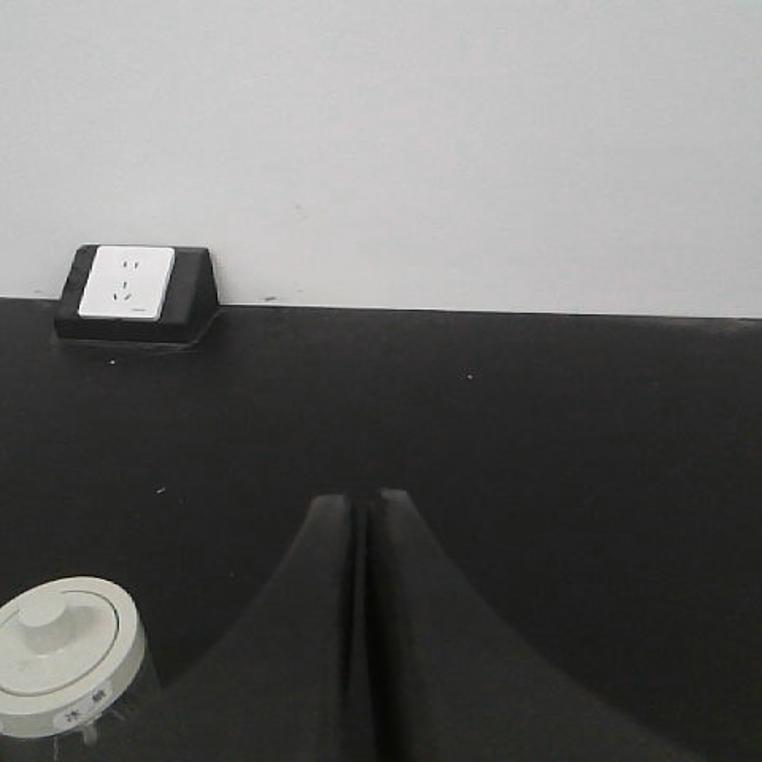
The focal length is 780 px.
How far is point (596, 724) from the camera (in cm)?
6.7
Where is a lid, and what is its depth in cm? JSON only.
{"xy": [57, 654], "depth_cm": 36.5}
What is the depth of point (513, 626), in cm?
47.2
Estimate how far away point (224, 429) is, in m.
0.67
